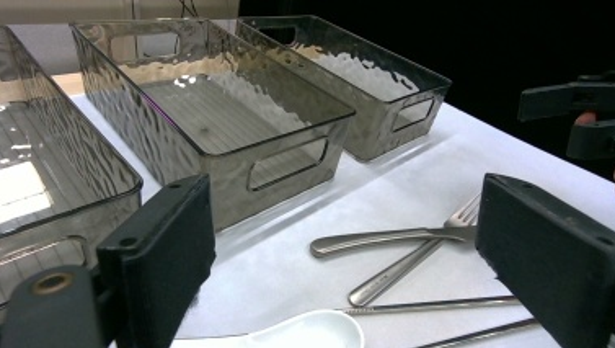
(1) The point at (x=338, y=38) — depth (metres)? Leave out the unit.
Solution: 0.549
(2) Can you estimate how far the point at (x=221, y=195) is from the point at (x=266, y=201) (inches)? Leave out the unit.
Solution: 2.1
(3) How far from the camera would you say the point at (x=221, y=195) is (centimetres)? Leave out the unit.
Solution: 25.3
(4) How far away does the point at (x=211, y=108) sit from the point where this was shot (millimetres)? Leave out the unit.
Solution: 420
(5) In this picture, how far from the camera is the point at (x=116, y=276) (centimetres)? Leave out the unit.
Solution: 6.6
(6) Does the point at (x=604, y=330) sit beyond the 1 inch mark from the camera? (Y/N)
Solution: Y
